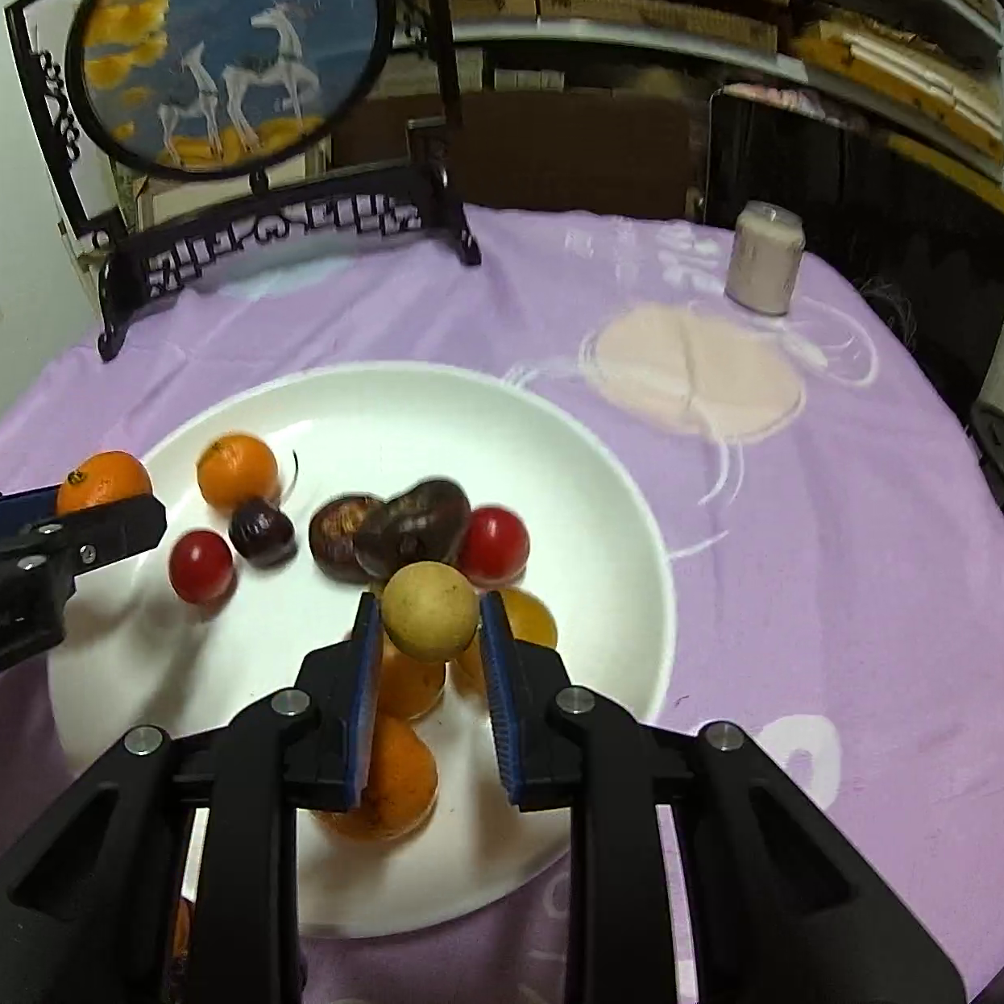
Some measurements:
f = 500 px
Please compare the orange fruit seen at (111,475) and the dark cherry seen at (263,536) and say which is nearer to the camera. Answer: The orange fruit
What is the distance between the dark cherry seen at (263,536) and the orange fruit seen at (111,475), measured point to point? Answer: 0.073 m
What's the dark cherry seen at (263,536)'s width? Answer: 0.031 m
what is distance of the white oval plate seen at (143,656) to the camera Answer: 0.182 m
